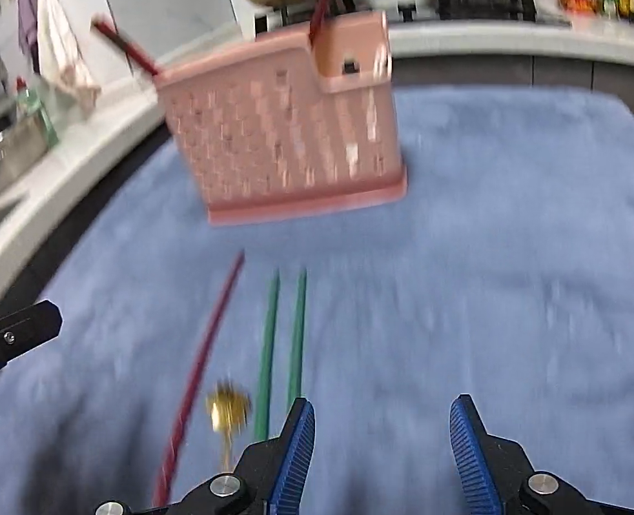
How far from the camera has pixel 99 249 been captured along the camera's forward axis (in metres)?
0.417

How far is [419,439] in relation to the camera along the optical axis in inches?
6.84

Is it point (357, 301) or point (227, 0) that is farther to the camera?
point (227, 0)

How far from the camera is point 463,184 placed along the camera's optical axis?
0.316 m

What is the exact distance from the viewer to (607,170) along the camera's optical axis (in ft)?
0.951

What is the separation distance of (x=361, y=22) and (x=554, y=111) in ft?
0.876

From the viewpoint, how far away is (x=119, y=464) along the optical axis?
0.207 meters

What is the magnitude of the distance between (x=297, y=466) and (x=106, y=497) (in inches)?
7.39

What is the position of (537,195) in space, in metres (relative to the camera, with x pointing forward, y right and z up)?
(0.284, 0.174, 0.054)

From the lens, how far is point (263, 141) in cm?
30.1

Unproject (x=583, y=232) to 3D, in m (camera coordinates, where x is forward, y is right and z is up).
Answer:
(0.243, 0.190, 0.024)

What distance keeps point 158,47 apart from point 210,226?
0.754 metres

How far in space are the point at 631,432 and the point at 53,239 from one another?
0.644 meters

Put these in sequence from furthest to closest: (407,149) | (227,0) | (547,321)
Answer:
(227,0), (407,149), (547,321)

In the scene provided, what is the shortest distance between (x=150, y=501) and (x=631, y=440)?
261 millimetres

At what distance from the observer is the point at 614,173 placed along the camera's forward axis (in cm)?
28.5

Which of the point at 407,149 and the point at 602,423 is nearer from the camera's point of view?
the point at 602,423

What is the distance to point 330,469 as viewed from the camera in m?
0.175

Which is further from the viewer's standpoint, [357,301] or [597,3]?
[597,3]

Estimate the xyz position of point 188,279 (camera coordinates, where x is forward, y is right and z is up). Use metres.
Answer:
(0.319, -0.106, -0.015)

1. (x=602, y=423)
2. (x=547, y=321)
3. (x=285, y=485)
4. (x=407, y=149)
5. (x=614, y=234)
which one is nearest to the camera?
(x=285, y=485)

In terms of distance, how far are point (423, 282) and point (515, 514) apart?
19.4 centimetres

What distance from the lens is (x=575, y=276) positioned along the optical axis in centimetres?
21.6
